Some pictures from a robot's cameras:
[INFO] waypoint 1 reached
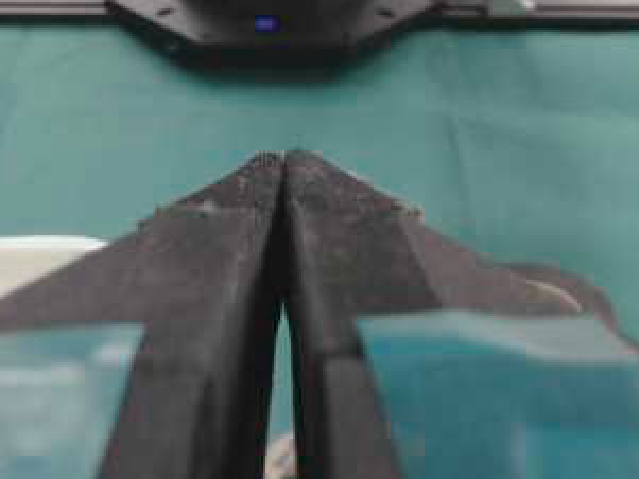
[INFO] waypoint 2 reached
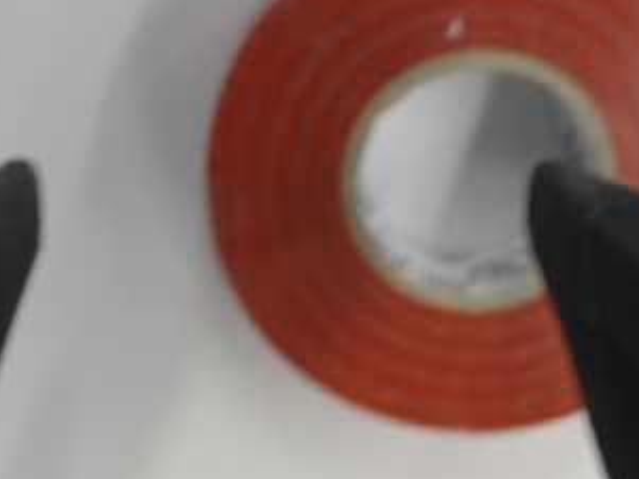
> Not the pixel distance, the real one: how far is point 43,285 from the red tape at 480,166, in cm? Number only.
6.9
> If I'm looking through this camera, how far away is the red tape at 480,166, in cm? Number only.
19.9
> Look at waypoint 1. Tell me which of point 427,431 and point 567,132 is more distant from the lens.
point 567,132
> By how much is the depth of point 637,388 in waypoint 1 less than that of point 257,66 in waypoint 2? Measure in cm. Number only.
8.5
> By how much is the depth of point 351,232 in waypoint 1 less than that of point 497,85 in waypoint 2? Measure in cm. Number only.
6.6
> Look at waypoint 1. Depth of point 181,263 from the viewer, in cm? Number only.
12.0
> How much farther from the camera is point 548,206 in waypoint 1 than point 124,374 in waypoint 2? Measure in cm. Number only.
46.3
